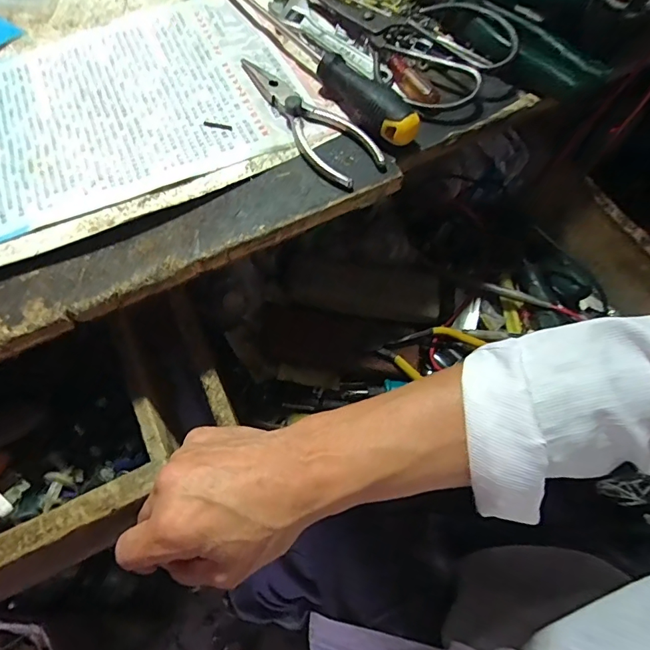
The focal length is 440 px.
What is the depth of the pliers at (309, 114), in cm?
33.9
